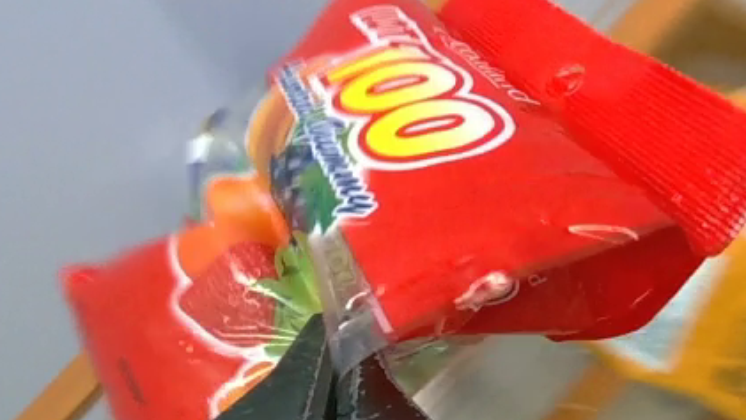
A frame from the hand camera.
(1) How wide is the red snack packet at 479,151, for grasping purposes?
Solution: ~0.097 metres.
